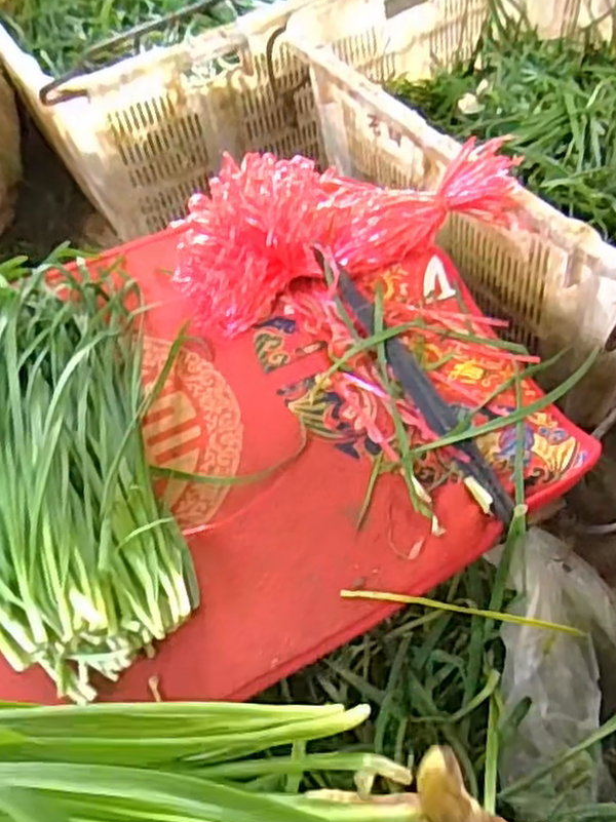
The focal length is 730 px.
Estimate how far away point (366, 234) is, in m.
0.675
